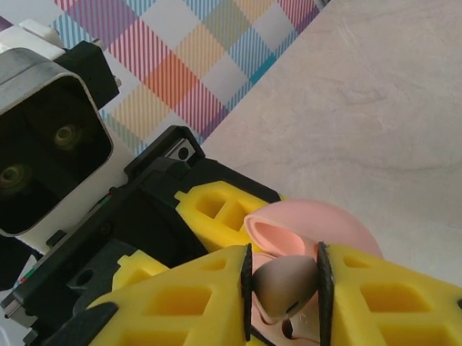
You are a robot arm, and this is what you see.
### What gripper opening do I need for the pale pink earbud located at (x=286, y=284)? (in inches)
About 0.6in, judging by the image.

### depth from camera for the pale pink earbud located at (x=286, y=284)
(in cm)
About 8.2cm from the camera.

